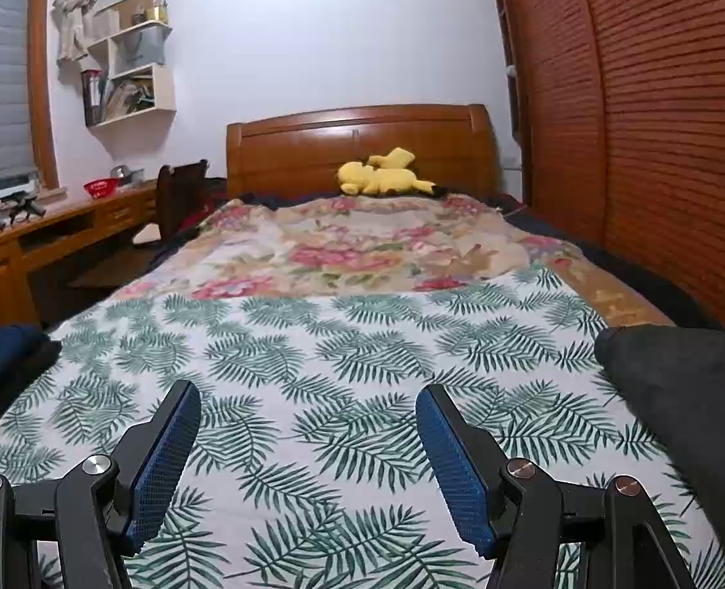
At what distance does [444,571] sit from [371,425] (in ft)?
0.749

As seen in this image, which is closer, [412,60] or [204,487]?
[204,487]

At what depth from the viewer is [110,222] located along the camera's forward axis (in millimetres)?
1630

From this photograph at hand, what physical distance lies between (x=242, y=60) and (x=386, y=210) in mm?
1272

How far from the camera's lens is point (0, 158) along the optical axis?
1232 mm

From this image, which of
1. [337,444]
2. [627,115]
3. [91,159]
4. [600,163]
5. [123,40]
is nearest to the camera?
[337,444]

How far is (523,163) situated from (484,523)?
1904mm

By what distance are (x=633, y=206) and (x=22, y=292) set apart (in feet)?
6.562

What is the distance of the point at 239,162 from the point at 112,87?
0.969 m

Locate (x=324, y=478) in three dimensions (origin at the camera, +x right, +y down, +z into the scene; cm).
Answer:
(-3.4, 19.2, 38.0)

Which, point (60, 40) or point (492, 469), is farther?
point (60, 40)

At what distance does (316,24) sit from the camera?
184.4 centimetres

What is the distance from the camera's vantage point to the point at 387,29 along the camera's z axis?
1851 millimetres

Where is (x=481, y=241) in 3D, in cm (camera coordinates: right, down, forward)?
(35.5, -15.3, 112.9)

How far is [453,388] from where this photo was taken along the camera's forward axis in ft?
1.753

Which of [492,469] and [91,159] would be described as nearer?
[492,469]

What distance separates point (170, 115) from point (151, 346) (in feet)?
6.488

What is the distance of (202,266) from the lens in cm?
120.3

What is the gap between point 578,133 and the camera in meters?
1.157

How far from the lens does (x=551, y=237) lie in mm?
1022

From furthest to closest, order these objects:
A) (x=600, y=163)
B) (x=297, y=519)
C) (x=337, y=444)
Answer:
1. (x=600, y=163)
2. (x=337, y=444)
3. (x=297, y=519)

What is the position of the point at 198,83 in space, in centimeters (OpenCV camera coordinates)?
(-94.1, -126.5, 196.7)

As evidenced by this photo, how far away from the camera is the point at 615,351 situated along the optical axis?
17.00 inches
